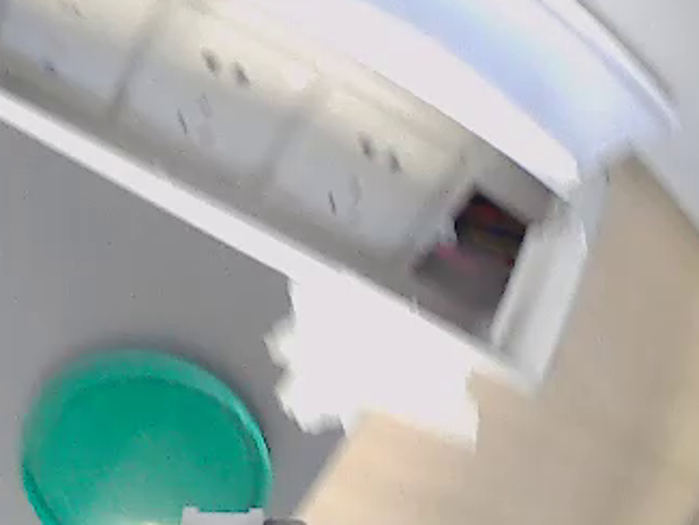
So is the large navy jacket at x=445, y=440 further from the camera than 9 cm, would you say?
I'd need a view that shows the large navy jacket, and this one doesn't.
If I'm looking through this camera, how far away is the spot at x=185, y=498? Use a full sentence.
From where the picture was taken, the spot at x=185, y=498 is about 18.7 cm away.
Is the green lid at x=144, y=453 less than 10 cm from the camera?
nope
